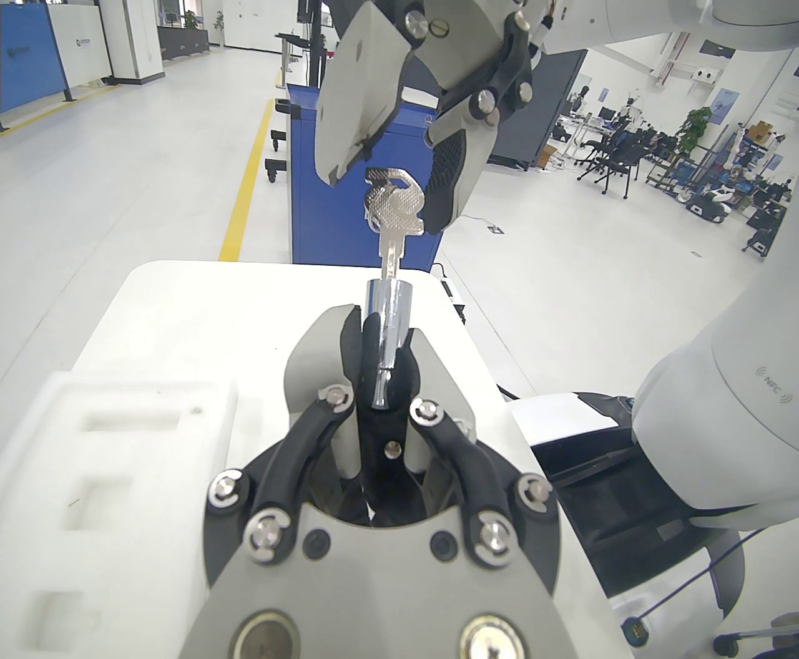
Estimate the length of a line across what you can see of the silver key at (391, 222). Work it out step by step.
Actual span ≈ 2.2 cm
Edge pixels: (369, 222), (423, 223)
Apparent span = √((423 − 369)² + (223 − 222)²) = 54 px
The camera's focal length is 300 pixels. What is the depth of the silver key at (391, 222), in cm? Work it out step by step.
Depth = focal length × actual span ÷ apparent span = 300 × 2.2 ÷ 54 = 12.2 cm
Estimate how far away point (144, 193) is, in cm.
195.9
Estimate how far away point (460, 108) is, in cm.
12.3
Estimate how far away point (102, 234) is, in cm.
156.7
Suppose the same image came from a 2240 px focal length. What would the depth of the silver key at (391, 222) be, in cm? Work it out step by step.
Depth = focal length × actual span ÷ apparent span = 2240 × 2.2 ÷ 54 = 91.3 cm
